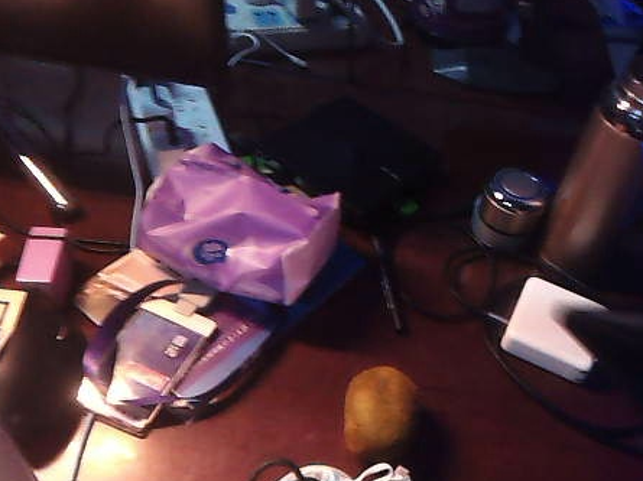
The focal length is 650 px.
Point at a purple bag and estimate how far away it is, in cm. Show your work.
Position in the image: (240, 234)
Edges: (149, 190), (326, 261)
Size in pixels = sqrt((326 - 149)**2 + (261 - 190)**2) = 191 px
Physical size ~ 14.9 cm
Distance from the camera = focal length * physical size / size in pixels = 650 * 14.9 / 191 = 50.7 cm
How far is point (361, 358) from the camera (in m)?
0.56
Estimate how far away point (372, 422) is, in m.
0.47
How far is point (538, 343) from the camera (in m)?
0.57
